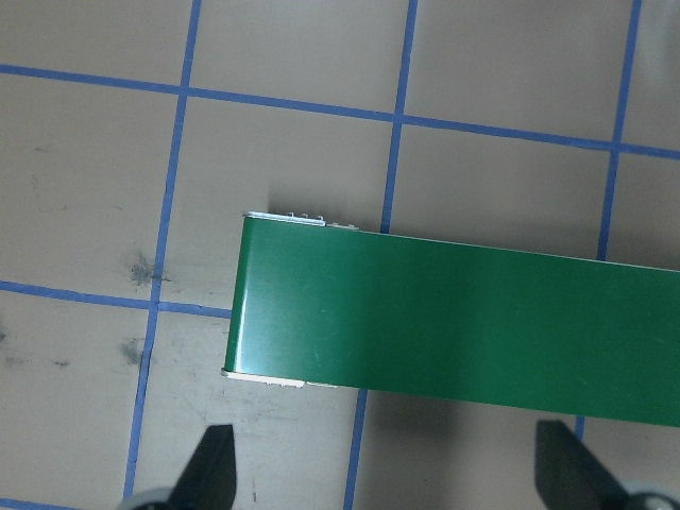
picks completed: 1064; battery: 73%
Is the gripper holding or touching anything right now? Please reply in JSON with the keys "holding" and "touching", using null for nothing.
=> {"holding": null, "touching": null}
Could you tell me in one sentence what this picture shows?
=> A long green strip with metal edging, resembling a small conveyor belt, lies across a pale, scuffed surface marked with a grid of blue lines, with dark gripper fingers at the bottom edge.
What is the distance between the camera and the surface at 199,475?
=> About 11.5 centimeters.
Depth of the belt at 446,323 from the viewer?
=> Somewhere near 47.1 centimeters.
What's the camera's distance to the surface at 649,451?
=> Close to 54.0 centimeters.
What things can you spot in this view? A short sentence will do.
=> I can see a long green belt-like strip, blue grid lines, a pale surface with dark smudges, and two dark gripper fingers.
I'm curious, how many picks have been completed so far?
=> So far, 1064 picks have been completed.
